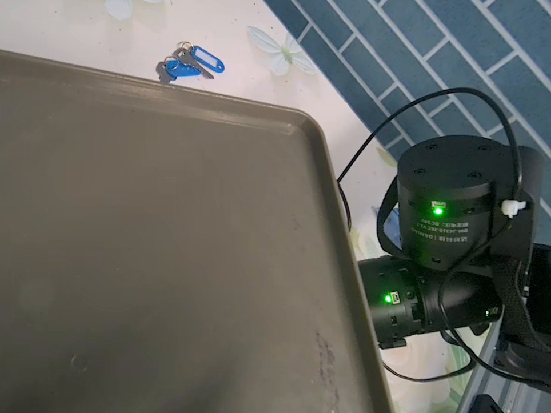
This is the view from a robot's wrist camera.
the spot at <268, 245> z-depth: 16 cm.
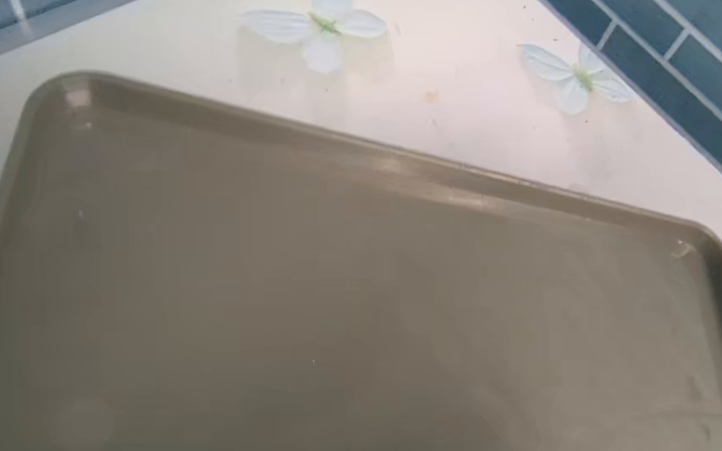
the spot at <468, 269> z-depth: 15 cm.
